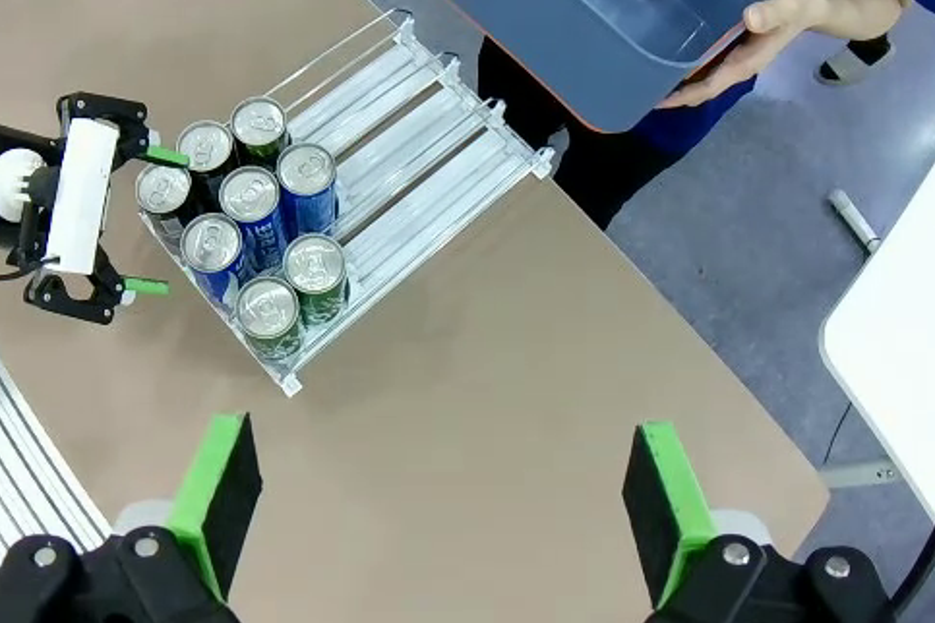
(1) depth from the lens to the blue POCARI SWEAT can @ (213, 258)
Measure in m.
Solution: 0.552
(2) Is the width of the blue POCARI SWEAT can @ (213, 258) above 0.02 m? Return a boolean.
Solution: True
